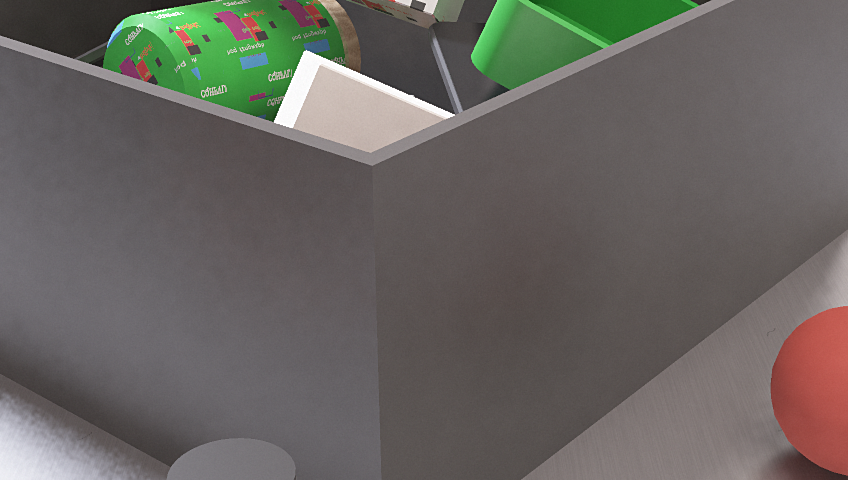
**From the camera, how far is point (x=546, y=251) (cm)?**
About 56.0 cm

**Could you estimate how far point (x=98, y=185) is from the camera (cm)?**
About 56.8 cm

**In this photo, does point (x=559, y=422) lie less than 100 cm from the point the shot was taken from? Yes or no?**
Yes

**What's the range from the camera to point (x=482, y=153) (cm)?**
About 50.8 cm

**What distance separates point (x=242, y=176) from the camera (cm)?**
About 50.7 cm

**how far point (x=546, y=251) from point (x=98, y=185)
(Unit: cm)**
About 17.9 cm

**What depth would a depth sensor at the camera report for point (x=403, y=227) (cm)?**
About 48.4 cm

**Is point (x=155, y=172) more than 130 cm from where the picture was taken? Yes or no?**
No

